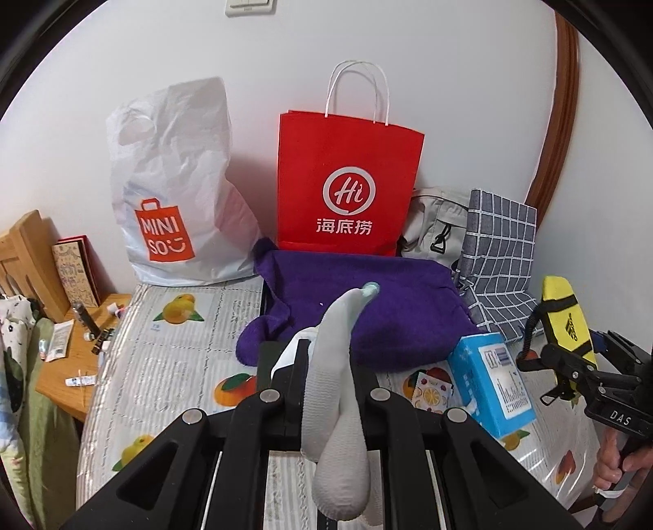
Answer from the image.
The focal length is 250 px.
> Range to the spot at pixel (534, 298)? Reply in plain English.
Relative to the camera, the spot at pixel (534, 298) sits at a depth of 453 millimetres.
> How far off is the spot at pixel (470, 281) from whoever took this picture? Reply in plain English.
In this image, the depth of the spot at pixel (470, 281) is roughly 428 millimetres.
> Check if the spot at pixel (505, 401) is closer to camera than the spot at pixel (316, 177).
Yes
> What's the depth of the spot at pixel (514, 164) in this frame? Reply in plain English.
Relative to the camera, the spot at pixel (514, 164) sits at a depth of 470 millimetres.
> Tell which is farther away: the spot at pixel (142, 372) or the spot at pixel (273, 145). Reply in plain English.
Checking the spot at pixel (142, 372) against the spot at pixel (273, 145), the farther from the camera turns out to be the spot at pixel (273, 145).
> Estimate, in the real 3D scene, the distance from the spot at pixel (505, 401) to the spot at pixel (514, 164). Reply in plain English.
The spot at pixel (514, 164) lies at a distance from the spot at pixel (505, 401) of about 600 millimetres.
